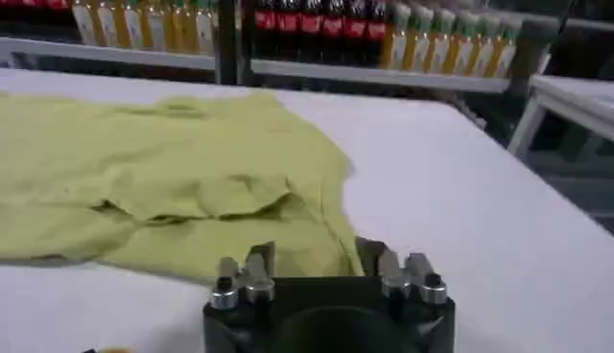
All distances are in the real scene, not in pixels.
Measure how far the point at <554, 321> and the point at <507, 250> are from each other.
2.7 in.
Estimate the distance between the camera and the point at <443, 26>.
39.9 in.
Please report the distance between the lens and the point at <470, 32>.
40.4 in.
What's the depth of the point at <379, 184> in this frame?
13.7 in.
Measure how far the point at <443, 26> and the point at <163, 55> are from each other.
35.5 in.
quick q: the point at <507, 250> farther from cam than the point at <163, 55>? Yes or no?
No.
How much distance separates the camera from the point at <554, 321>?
8.5 in.
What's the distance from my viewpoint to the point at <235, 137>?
16.2 in.
